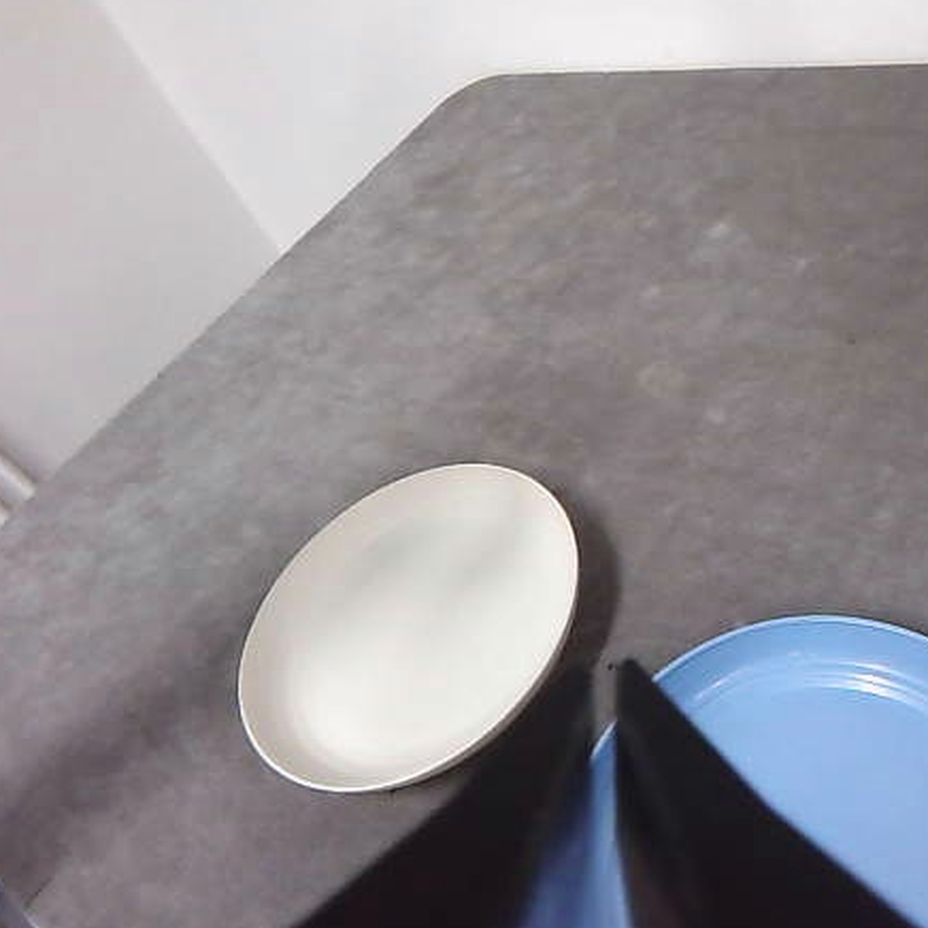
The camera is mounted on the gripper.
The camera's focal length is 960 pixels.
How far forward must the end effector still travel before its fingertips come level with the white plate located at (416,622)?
approximately 0.363 meters

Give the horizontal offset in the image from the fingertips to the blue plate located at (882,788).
right 0.113 meters

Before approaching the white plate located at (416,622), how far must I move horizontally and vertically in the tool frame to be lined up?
left 0.103 meters, down 0.205 meters

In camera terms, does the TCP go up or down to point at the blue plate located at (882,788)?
down

